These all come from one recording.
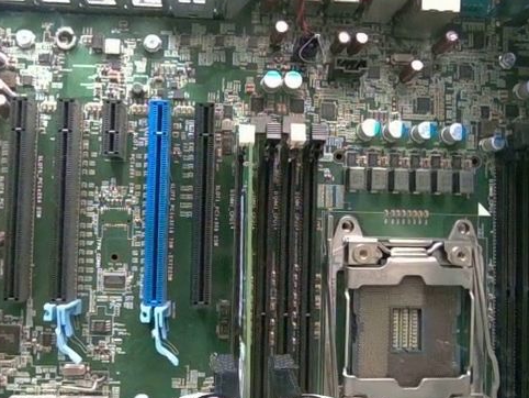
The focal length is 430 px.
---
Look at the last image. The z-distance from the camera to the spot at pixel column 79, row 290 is 19 centimeters.
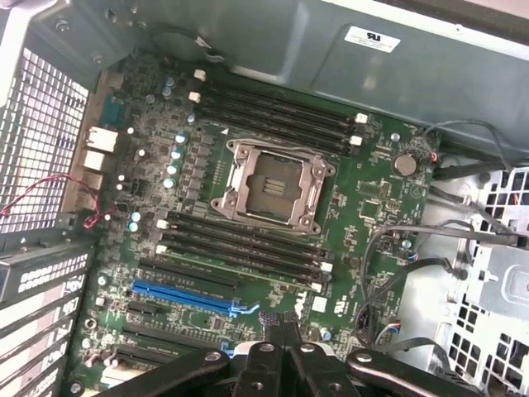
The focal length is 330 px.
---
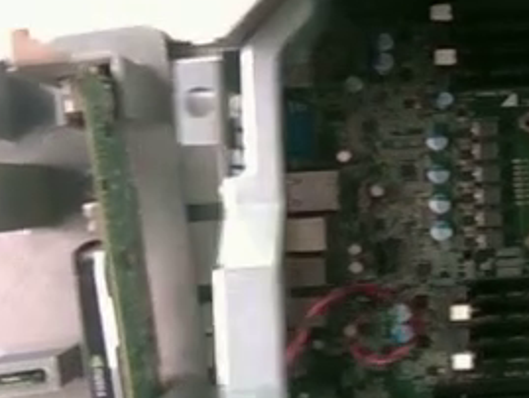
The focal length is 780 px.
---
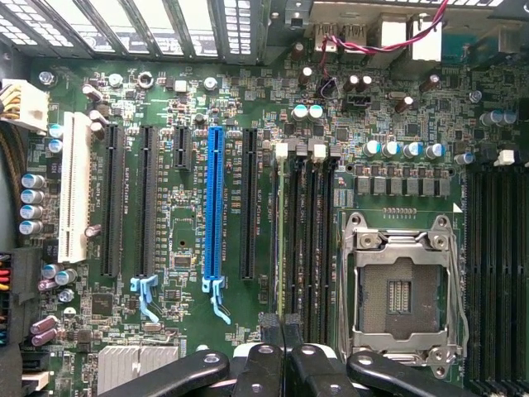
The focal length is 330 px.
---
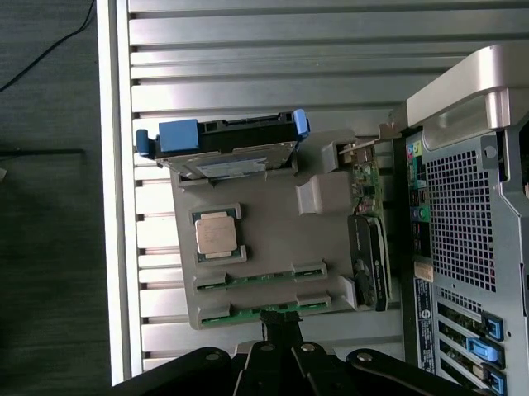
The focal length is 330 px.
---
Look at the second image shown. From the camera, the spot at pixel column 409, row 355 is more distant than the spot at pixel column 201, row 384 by 24 centimeters.
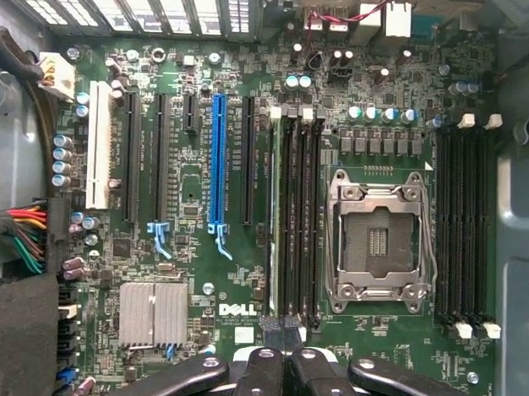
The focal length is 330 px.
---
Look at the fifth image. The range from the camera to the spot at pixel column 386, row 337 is 38 centimeters.
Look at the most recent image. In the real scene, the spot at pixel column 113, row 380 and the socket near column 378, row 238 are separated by 22 centimeters, point to point.
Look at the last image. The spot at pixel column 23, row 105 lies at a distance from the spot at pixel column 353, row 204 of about 23 centimeters.
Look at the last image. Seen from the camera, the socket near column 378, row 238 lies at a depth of 24 centimeters.
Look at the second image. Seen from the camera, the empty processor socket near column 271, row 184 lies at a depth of 30 centimeters.
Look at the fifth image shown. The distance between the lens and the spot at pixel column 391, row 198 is 38 centimeters.
